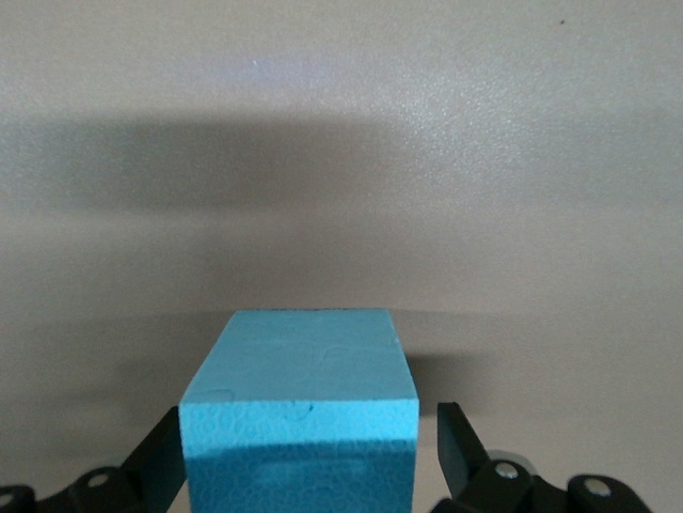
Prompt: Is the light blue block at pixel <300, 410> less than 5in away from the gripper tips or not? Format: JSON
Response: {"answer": true}

